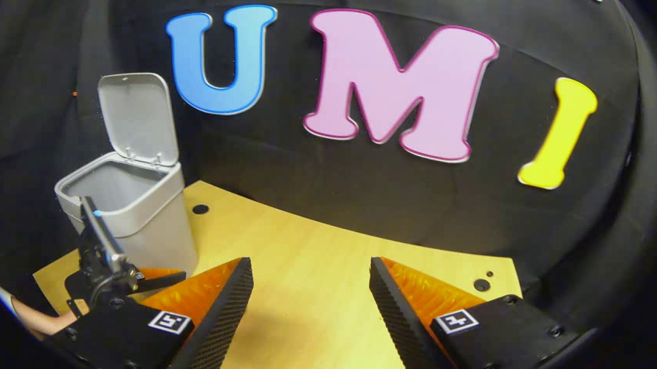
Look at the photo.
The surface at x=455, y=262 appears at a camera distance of 619 millimeters.
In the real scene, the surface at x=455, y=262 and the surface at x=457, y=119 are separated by 458 millimeters, point to point.
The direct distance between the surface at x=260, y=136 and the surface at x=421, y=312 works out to 569 millimeters.
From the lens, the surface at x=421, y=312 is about 91 millimeters away.
